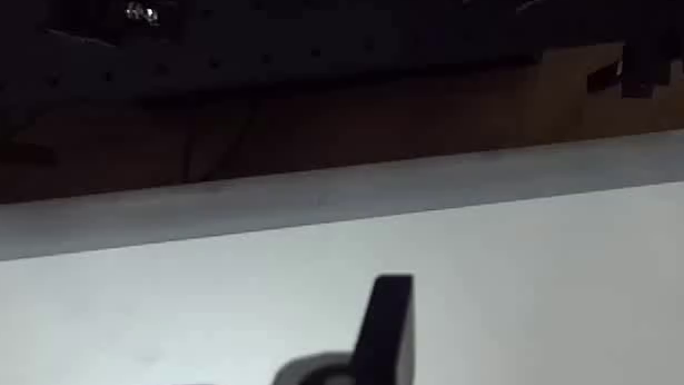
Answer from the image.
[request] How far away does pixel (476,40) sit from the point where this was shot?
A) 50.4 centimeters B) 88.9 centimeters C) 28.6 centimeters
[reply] A
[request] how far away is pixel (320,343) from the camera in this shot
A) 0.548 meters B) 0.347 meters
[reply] A
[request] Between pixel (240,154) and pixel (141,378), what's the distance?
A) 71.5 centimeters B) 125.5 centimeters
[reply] A
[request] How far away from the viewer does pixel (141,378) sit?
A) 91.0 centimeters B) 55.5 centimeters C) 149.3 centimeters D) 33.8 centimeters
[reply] B
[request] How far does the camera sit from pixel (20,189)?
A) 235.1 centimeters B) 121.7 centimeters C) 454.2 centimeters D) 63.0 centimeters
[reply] D
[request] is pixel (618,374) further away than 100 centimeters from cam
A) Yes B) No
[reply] B
